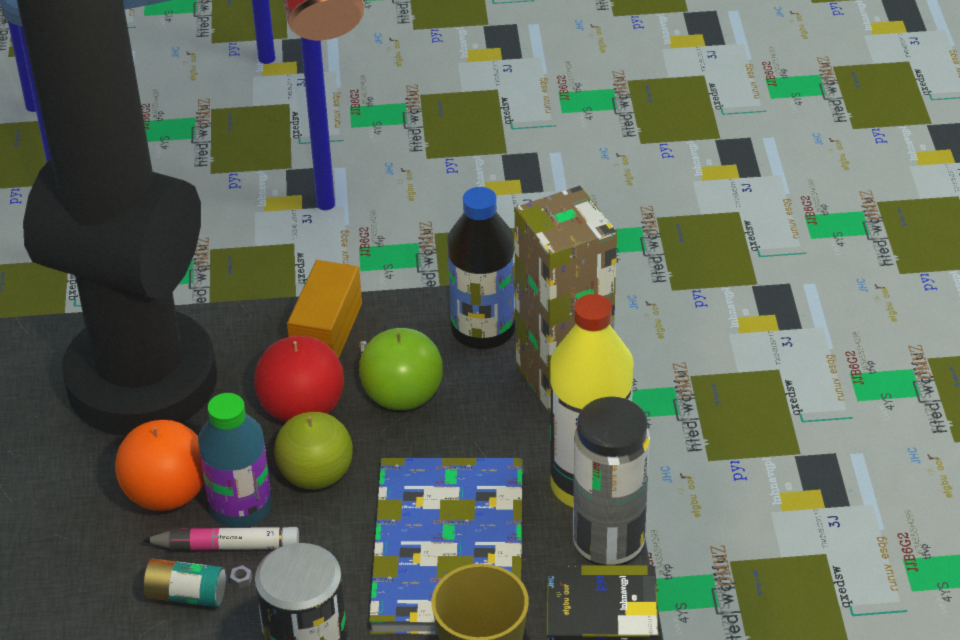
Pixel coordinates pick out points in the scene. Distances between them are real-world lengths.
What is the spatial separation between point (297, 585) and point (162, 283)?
324 mm

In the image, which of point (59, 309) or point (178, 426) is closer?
point (178, 426)

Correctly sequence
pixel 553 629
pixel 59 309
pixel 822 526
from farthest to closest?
pixel 59 309, pixel 822 526, pixel 553 629

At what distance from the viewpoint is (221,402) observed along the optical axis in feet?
5.969

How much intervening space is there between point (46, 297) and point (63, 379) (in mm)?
1195

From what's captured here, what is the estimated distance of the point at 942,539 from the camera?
2821 millimetres

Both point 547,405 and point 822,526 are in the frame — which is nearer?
point 547,405

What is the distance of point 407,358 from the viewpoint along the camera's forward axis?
76.11 inches

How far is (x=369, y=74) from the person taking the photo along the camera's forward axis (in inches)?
139.43

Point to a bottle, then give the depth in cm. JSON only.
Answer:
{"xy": [234, 464], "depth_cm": 182.7}

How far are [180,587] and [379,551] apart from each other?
167 mm

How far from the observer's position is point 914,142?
3.391 m

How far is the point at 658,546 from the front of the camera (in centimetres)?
282.3

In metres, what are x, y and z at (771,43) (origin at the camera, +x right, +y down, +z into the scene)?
(0.474, -0.450, 3.578)

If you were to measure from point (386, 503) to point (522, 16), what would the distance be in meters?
1.893

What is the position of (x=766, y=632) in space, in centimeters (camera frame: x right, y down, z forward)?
(35.4, 38.7, 272.0)

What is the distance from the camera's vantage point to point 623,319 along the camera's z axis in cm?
312.4

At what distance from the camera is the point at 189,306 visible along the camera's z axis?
2.081 meters
